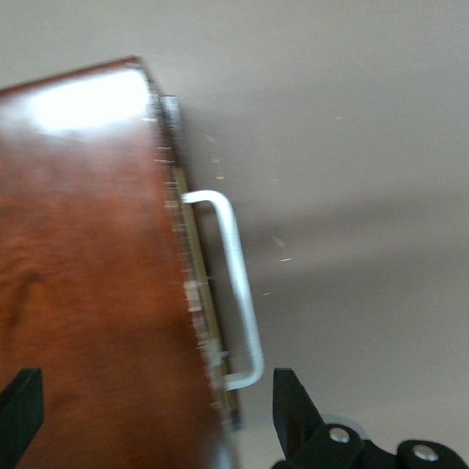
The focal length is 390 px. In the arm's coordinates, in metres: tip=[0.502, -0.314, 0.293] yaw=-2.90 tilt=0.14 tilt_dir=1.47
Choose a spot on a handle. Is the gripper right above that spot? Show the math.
Handle: at (237, 380)
Spot straight below the gripper: (173, 294)
Offset right in the picture ≈ 0.047 m
Offset up in the picture ≈ -0.101 m
Picture right, in the arm's axes = (cos(yaw), sin(yaw)) = (cos(-2.90), sin(-2.90)) = (-0.971, -0.239)
Picture up, in the arm's axes = (-sin(yaw), cos(yaw)) = (0.239, -0.971)
Move = offset right × picture right + offset up × picture up = 0.047 × (-0.971, -0.239) + (-0.101) × (0.239, -0.971) = (-0.070, 0.087) m
New position = tip + move = (0.502, -0.314) + (-0.070, 0.087) = (0.432, -0.227) m
Length of the move = √((-0.070)² + 0.087²) = 0.112 m
Lined up (within 0.02 m)? 0.112 ≥ 0.02, so no
